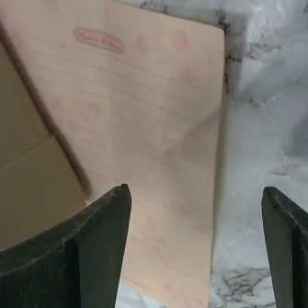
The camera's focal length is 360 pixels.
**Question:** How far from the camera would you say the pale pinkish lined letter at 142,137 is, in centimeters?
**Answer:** approx. 19.8 cm

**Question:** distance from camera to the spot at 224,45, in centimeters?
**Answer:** approx. 14.5 cm

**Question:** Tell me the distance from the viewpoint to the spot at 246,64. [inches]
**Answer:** approx. 5.7 in

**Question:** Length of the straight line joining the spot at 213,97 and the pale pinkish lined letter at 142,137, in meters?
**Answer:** approx. 0.053 m

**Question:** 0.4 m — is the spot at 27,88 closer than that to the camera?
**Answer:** yes

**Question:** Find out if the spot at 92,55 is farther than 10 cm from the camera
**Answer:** yes

